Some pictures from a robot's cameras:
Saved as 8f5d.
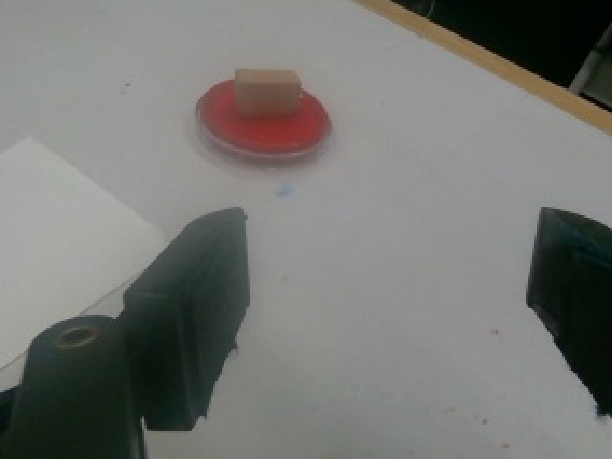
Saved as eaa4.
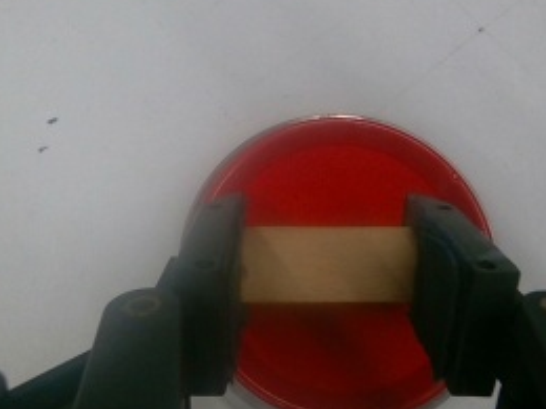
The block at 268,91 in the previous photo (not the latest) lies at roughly 264 mm from the camera.
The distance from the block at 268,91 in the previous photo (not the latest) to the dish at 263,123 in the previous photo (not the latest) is 19 mm.
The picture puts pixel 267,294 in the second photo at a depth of 83 mm.
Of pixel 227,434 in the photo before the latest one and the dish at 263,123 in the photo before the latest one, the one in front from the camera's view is pixel 227,434 in the photo before the latest one.
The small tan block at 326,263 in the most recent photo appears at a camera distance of 84 mm.
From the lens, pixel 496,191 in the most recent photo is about 130 mm away.
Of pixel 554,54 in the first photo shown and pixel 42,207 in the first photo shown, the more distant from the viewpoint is pixel 554,54 in the first photo shown.
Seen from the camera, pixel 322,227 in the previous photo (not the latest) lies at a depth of 244 mm.
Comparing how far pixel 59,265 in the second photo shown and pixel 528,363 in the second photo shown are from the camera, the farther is pixel 59,265 in the second photo shown.
